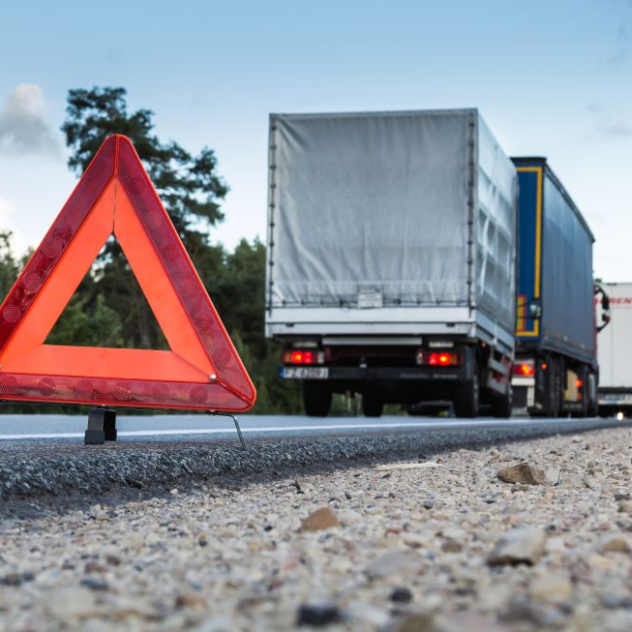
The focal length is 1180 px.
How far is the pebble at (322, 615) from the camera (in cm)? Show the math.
Edges: (296, 614), (343, 616)
Real size ≈ 7.4 cm
Size in pixels = √((343 - 296)² + (616 - 614)²) = 47 px
Distance = focal length × real size / size in pixels = 1180 × 7.4 / 47 = 185.8 cm
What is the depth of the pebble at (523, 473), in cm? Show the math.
Edges: (496, 473), (545, 476)
Real size ≈ 18.7 cm
Size in pixels = √((545 - 496)² + (476 - 473)²) = 49 px
Distance = focal length × real size / size in pixels = 1180 × 18.7 / 49 = 450.3 cm
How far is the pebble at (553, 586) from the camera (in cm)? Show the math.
Edges: (528, 587), (573, 587)
Real size ≈ 7.6 cm
Size in pixels = 573 - 528 = 45 px
Distance = focal length × real size / size in pixels = 1180 × 7.6 / 45 = 199.3 cm
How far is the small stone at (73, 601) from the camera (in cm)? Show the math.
Edges: (46, 607), (95, 598)
Real size ≈ 8.0 cm
Size in pixels = √((95 - 46)² + (607 - 598)²) = 50 px
Distance = focal length × real size / size in pixels = 1180 × 8.0 / 50 = 188.8 cm
